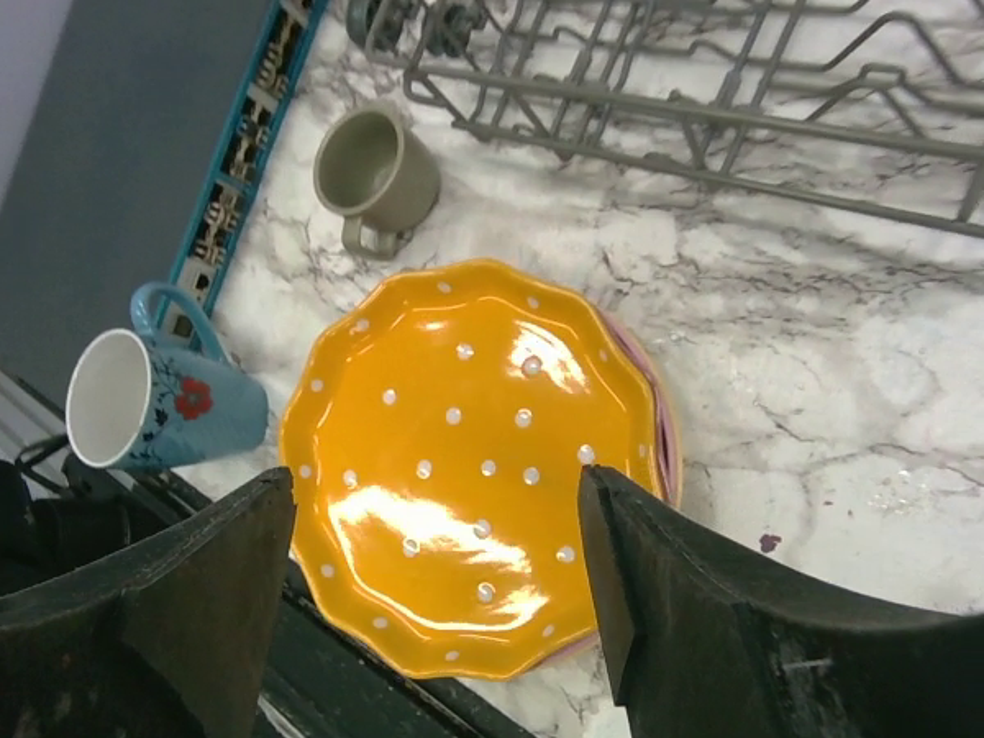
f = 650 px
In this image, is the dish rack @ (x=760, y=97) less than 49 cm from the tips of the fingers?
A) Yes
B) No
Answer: A) Yes
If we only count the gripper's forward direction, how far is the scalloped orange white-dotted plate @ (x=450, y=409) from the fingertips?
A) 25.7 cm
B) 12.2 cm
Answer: B) 12.2 cm
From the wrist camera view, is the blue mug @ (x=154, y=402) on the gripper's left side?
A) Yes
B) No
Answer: A) Yes
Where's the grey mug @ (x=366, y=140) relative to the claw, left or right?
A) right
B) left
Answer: B) left
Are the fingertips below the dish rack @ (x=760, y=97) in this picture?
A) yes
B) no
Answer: A) yes
